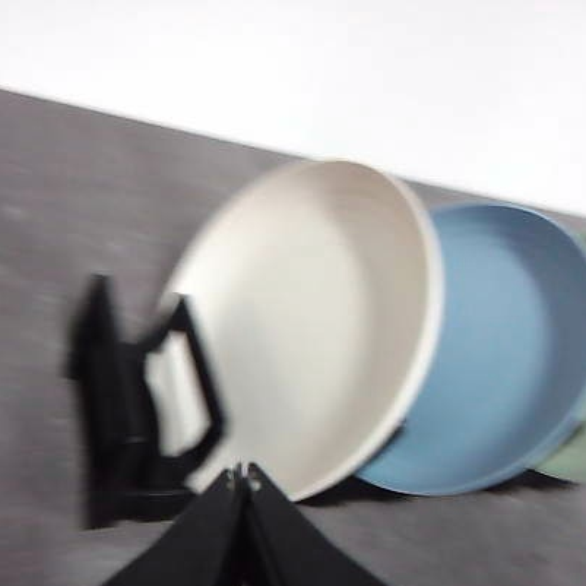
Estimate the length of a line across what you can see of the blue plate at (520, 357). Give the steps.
True size ~ 17.7 cm
Opposite edges: (461, 491), (539, 215)
Size in the image = sqrt((539 - 461)**2 + (491 - 215)**2) = 287 px
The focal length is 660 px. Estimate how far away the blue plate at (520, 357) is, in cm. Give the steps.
Depth = focal length * true size / size in the image = 660 * 17.7 / 287 = 40.7 cm
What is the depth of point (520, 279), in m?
0.430
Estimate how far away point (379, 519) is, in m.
0.450
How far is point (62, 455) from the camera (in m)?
0.390
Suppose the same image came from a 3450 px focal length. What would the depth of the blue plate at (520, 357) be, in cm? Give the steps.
Depth = focal length * true size / size in the image = 3450 * 17.7 / 287 = 212.8 cm
